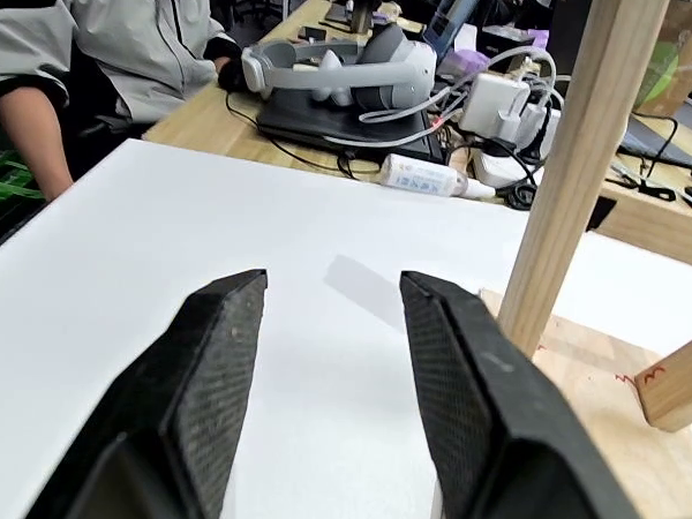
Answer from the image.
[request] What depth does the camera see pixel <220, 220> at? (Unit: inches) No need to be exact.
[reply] Roughly 12 inches
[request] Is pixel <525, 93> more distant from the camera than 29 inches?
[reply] No
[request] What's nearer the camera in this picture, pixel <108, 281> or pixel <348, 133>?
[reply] Pixel <108, 281>
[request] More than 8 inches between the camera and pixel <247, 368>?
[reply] No
